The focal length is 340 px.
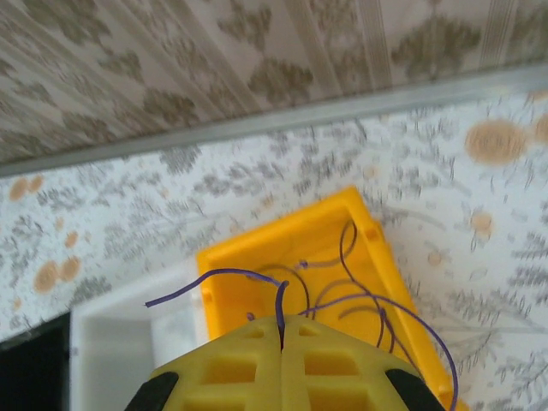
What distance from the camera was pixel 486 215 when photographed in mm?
243

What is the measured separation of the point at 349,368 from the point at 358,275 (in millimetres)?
197

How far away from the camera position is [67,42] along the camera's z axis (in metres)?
0.308

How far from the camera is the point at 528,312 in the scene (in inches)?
8.45

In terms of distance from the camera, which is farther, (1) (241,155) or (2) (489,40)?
(1) (241,155)

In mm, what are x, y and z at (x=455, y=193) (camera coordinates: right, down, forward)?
(138, -9, 257)

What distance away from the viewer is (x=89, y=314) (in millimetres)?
259

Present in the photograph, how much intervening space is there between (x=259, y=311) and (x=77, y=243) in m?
0.275

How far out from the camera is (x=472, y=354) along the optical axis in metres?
0.219

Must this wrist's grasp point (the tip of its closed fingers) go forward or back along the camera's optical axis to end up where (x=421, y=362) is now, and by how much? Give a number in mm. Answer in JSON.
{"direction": "forward", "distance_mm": 70}

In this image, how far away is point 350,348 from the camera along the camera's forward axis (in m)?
0.071

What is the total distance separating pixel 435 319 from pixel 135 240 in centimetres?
30.5

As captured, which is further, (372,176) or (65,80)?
(65,80)

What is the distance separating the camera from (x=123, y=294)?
9.88 inches

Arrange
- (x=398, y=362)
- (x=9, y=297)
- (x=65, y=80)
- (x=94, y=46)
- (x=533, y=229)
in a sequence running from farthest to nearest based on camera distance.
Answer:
(x=9, y=297) > (x=65, y=80) > (x=94, y=46) > (x=533, y=229) > (x=398, y=362)

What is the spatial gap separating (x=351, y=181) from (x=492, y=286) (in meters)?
0.131

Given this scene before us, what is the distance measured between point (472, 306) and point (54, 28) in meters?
0.409

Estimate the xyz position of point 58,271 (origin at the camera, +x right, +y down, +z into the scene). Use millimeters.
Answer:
(-267, 80, 405)

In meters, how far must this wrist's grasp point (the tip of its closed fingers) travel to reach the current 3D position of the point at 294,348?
0.023

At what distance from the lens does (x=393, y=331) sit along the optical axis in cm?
23.7

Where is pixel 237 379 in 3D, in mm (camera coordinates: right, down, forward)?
(-9, 38, 73)

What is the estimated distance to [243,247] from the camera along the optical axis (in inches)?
8.84

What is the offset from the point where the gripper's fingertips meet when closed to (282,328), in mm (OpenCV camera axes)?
(0, -6, -12)

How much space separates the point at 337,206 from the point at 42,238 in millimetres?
421

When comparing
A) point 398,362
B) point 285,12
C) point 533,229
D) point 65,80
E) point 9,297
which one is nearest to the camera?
point 398,362

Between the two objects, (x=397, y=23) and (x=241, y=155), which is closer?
(x=397, y=23)

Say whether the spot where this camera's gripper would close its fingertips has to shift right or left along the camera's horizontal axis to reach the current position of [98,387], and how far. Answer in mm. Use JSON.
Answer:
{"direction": "left", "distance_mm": 135}
